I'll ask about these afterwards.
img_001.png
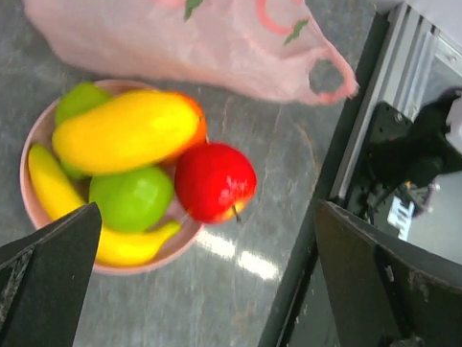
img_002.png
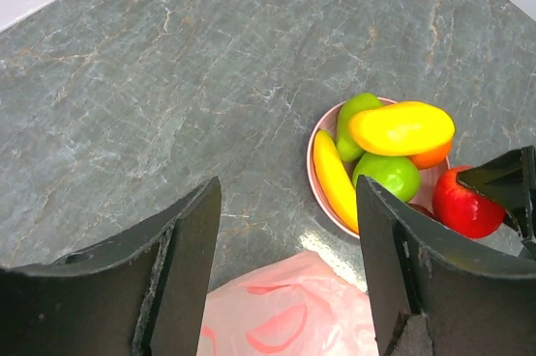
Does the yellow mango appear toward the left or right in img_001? left
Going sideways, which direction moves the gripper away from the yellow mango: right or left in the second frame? left
